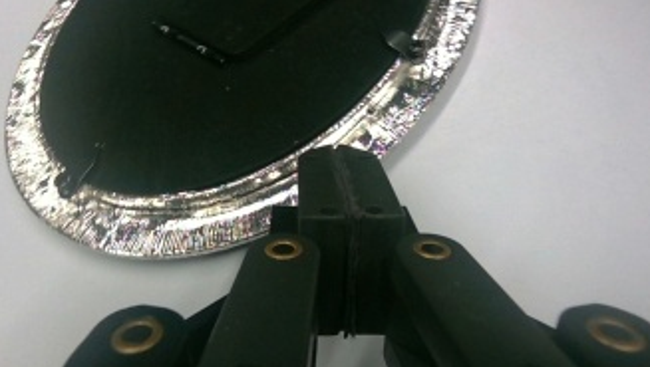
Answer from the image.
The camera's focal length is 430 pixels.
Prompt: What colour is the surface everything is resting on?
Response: The surface is a pale grey or off-white.

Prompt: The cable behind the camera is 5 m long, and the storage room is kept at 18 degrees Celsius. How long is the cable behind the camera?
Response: 5 m

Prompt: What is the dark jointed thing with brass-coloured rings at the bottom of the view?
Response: It is the robot's gripper, with its two jaws closed together.

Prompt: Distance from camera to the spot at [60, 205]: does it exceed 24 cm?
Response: Nope.

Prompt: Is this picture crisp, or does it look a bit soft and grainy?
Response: A bit soft and grainy.

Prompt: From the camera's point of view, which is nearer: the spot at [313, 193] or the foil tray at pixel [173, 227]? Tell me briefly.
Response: Going with the spot at [313, 193].

